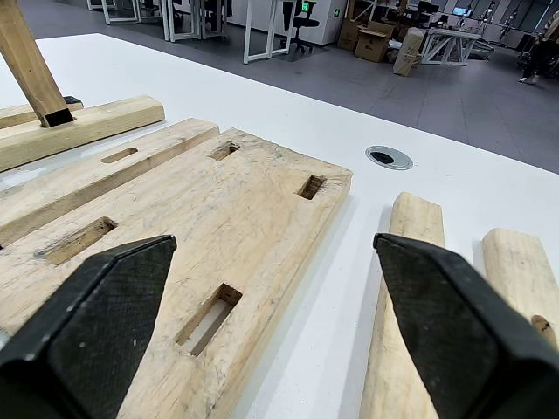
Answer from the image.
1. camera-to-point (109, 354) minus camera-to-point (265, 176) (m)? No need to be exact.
-0.16 meters
